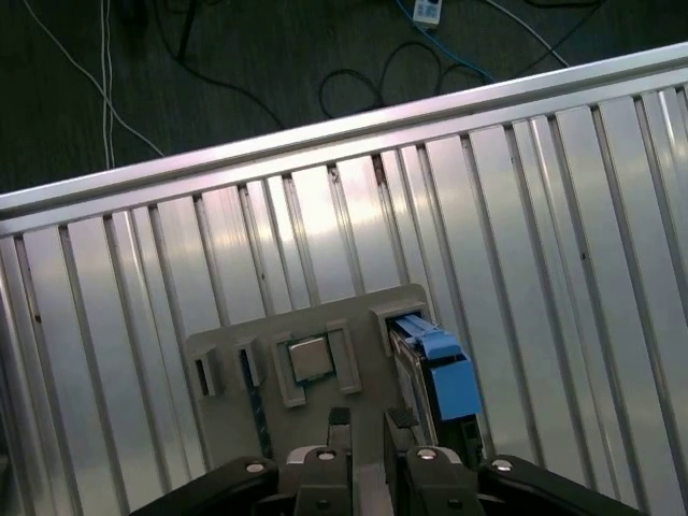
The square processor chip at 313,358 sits 13.8 in from the camera.
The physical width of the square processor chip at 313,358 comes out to 1.3 in.
